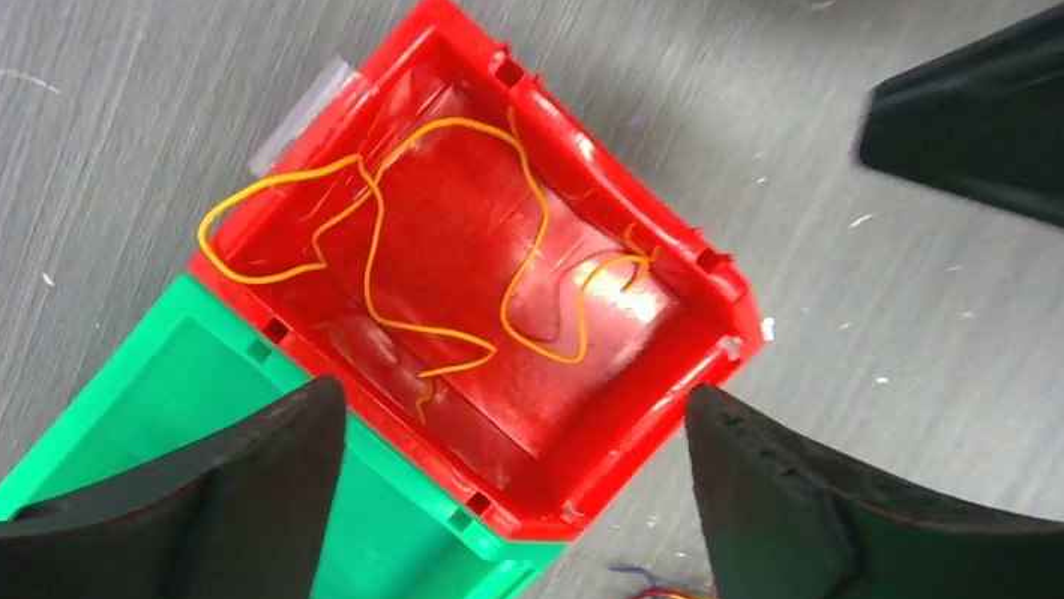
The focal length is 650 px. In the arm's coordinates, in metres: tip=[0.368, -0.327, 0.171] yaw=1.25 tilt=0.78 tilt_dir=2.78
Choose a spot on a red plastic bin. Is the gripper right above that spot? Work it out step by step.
Red plastic bin: pixel (535, 434)
Where the gripper would land: (504, 321)
Offset right in the image ≈ 0.014 m
Offset up in the image ≈ -0.053 m
Image right, in the arm's axes = (cos(yaw), sin(yaw)) = (cos(1.25), sin(1.25)) = (0.315, 0.949)
Image up, in the arm's axes = (-sin(yaw), cos(yaw)) = (-0.949, 0.315)
Move = offset right × image right + offset up × image up = 0.014 × (0.315, 0.949) + (-0.053) × (-0.949, 0.315) = (0.055, -0.003) m
New position = tip + move = (0.368, -0.327) + (0.055, -0.003) = (0.423, -0.330) m
Distance to move = √(0.055² + (-0.003)²) = 0.055 m
Lined up (within 0.02 m)? 0.055 ≥ 0.02, so no
